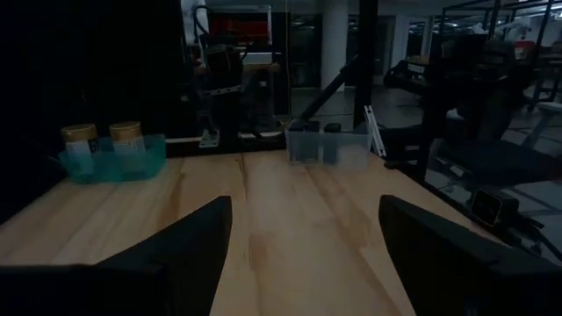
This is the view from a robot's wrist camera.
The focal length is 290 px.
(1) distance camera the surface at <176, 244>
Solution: Roughly 6.7 cm
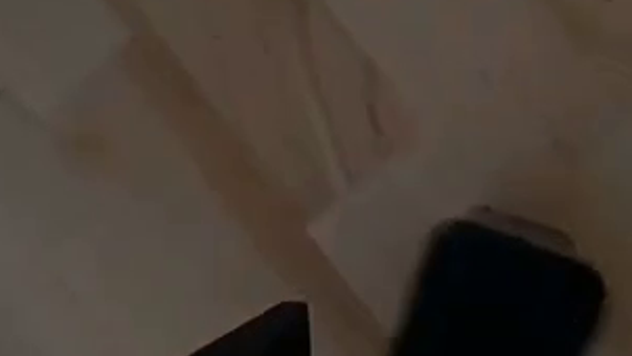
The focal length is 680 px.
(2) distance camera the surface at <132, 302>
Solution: Roughly 22.0 cm
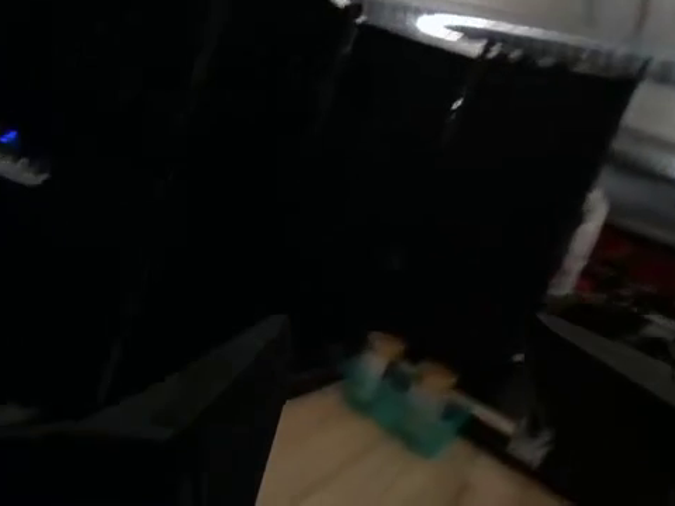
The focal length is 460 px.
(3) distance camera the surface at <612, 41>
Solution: Roughly 319.5 cm
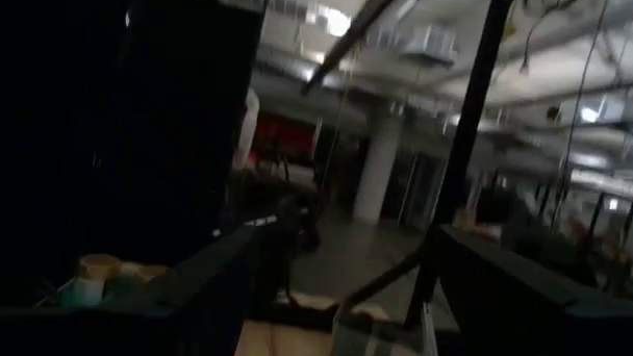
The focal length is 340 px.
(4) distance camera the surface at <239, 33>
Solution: Roughly 133.4 cm
